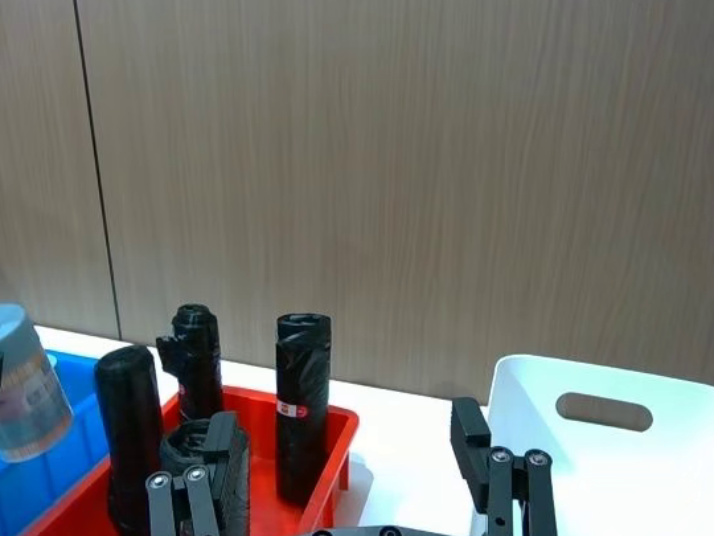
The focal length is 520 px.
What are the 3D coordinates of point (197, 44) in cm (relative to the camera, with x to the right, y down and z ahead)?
(-17.9, -25.1, 57.0)

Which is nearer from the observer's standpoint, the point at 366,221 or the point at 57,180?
the point at 366,221

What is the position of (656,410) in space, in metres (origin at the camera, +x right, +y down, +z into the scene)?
(0.260, 0.124, 0.464)

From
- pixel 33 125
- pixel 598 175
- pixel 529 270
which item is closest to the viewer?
pixel 598 175

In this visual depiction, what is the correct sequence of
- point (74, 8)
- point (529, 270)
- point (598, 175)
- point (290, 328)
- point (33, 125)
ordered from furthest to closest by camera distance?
point (33, 125) → point (74, 8) → point (529, 270) → point (598, 175) → point (290, 328)

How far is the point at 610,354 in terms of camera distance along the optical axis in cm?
56.0

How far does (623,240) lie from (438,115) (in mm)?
219

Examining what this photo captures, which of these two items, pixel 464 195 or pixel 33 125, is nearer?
pixel 464 195

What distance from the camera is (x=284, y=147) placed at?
0.581 meters

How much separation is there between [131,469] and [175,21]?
1.537ft

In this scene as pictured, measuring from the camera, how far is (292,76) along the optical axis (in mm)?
553

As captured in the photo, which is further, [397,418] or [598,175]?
[397,418]

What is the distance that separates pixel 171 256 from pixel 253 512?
35.3 cm

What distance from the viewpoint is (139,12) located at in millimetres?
575

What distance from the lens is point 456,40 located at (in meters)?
0.501

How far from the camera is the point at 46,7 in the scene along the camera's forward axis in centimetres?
60.0

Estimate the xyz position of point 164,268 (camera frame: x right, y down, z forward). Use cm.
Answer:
(-25.4, 0.0, 67.7)

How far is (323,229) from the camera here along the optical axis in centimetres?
60.1

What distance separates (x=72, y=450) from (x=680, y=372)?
597mm

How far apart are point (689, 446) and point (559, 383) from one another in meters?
0.114

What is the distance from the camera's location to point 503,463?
0.469 feet

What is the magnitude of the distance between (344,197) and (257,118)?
13.3cm

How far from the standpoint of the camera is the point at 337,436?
466 mm
